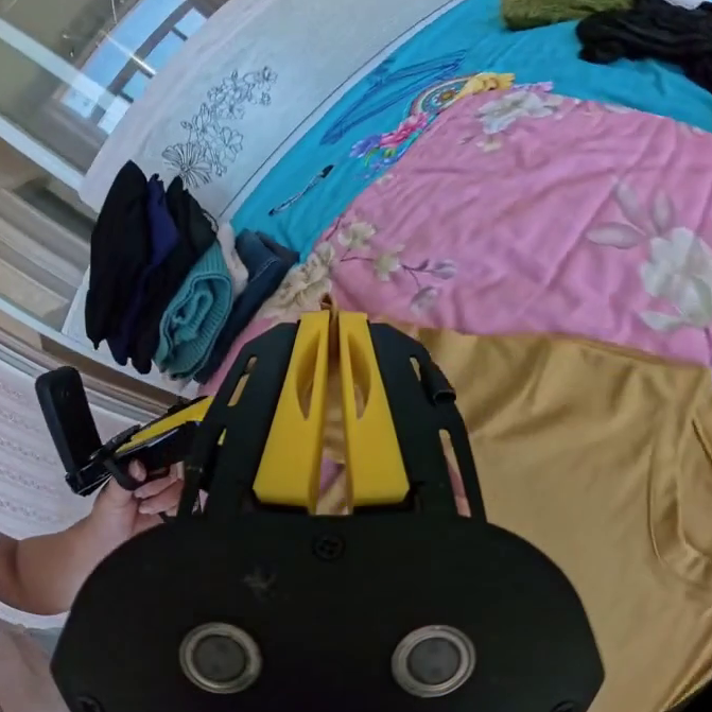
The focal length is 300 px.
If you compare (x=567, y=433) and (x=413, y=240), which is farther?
(x=413, y=240)

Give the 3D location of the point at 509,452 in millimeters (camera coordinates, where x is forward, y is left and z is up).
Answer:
(199, -112, -73)

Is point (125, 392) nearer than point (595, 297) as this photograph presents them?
No

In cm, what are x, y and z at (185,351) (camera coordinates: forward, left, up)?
(45.0, 28.7, 0.0)

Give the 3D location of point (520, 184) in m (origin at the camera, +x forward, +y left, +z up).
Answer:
(0.256, -0.181, 0.175)

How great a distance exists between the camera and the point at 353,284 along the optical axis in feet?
1.199

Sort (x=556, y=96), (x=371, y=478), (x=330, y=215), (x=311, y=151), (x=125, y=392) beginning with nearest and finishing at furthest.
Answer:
(x=371, y=478) → (x=556, y=96) → (x=330, y=215) → (x=311, y=151) → (x=125, y=392)

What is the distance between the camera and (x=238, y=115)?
597 millimetres

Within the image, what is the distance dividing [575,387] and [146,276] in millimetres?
530

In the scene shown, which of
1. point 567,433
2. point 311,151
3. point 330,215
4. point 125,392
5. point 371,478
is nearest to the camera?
point 371,478

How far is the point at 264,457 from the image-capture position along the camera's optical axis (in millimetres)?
68

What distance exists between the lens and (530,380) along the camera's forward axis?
20.6 cm

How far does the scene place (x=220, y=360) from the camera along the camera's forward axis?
1.626ft

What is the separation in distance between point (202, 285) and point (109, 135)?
693mm

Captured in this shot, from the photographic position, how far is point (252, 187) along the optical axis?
2.426 ft

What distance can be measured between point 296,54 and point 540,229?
83.5 centimetres

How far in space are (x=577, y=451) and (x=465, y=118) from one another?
1.512 feet

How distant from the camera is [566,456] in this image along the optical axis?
0.174 metres

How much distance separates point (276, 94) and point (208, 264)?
61.9 centimetres

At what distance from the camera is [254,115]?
0.611 meters

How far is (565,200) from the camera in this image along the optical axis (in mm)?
218

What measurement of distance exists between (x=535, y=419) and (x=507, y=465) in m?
0.038

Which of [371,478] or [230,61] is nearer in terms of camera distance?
[371,478]
